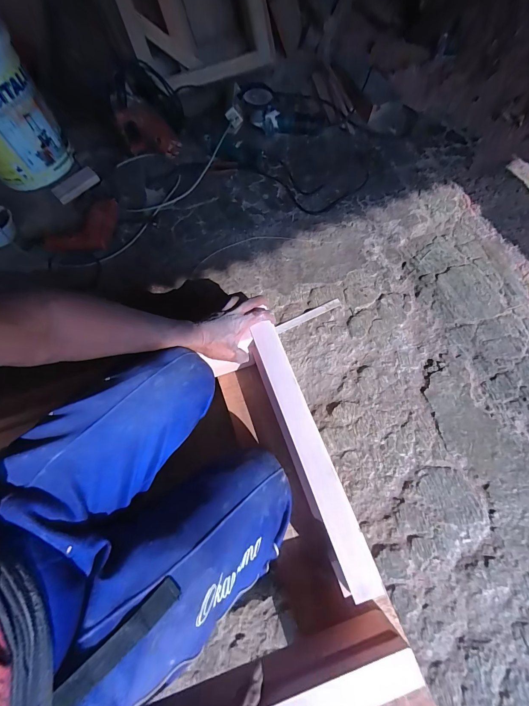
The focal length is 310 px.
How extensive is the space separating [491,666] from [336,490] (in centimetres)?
39.5

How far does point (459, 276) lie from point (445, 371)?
270 mm

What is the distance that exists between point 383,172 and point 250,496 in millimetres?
1003

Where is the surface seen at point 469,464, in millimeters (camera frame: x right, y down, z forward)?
(415, 224, 628)

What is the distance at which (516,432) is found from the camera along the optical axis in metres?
0.647

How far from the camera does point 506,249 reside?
0.819m

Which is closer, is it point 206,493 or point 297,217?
point 206,493

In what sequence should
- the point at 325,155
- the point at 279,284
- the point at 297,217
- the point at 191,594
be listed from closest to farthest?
the point at 191,594 < the point at 279,284 < the point at 297,217 < the point at 325,155

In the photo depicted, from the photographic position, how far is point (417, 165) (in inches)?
37.56

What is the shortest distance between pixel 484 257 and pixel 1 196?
1435mm

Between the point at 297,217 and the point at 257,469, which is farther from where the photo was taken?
the point at 297,217

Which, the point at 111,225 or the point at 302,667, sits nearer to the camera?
the point at 302,667

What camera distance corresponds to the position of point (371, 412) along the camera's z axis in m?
0.682

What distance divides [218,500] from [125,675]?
18.1cm

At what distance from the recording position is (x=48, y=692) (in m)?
0.281

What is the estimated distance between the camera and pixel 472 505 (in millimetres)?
596

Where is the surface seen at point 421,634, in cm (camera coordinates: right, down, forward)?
(26.3, 47.2, 52.6)

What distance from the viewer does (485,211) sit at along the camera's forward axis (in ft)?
2.889

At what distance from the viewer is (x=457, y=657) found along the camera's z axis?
51.2 cm

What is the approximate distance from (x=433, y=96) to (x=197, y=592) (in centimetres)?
157.0

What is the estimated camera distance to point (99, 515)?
399 mm

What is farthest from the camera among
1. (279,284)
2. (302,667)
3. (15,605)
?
(279,284)

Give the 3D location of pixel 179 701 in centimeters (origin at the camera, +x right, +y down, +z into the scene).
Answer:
(-11.9, 48.7, 43.9)
